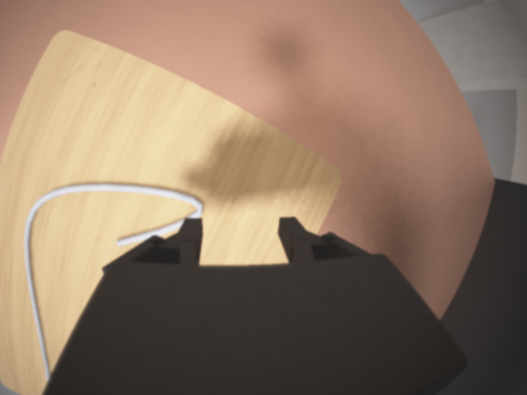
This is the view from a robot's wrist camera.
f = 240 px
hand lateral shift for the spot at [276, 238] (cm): right: 3.5
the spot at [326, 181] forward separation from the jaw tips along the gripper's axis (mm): 75
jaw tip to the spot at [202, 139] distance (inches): 2.9
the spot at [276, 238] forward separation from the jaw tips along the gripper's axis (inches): 2.2
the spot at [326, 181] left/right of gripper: right
